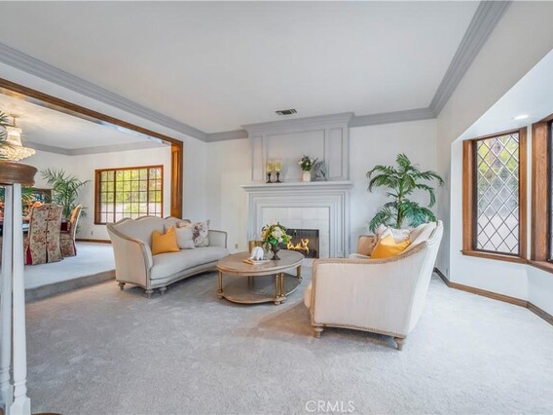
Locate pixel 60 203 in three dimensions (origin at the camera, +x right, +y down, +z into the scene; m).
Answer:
(-5.53, -0.11, 7.12)

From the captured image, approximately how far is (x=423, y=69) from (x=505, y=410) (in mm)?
3196

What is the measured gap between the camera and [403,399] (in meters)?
1.56

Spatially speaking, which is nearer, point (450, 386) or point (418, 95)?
point (450, 386)

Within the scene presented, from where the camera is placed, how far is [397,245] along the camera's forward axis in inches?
95.1

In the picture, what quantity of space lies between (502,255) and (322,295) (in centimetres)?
239

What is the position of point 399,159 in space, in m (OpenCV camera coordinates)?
(1.79, -0.70, 4.04)

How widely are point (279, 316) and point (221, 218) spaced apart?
354cm

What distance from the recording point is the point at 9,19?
2.35m

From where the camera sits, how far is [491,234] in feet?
11.0

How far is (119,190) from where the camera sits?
738 cm

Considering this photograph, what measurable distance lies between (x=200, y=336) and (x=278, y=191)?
322 centimetres

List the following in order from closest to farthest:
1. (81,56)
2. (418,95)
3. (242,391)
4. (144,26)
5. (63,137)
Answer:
(242,391), (144,26), (81,56), (418,95), (63,137)

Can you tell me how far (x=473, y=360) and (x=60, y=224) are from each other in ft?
20.0

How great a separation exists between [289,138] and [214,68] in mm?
2251

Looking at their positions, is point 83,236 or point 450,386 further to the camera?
point 83,236

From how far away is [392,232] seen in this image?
10.6 feet

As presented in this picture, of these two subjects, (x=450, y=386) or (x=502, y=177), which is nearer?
(x=450, y=386)

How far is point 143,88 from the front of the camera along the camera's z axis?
12.0ft

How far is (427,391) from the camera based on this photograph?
63.9 inches

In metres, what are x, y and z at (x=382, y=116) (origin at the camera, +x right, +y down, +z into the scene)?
(1.77, -1.53, 4.65)

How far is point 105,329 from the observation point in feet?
7.80

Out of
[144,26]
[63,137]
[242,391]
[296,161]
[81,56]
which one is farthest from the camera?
[63,137]
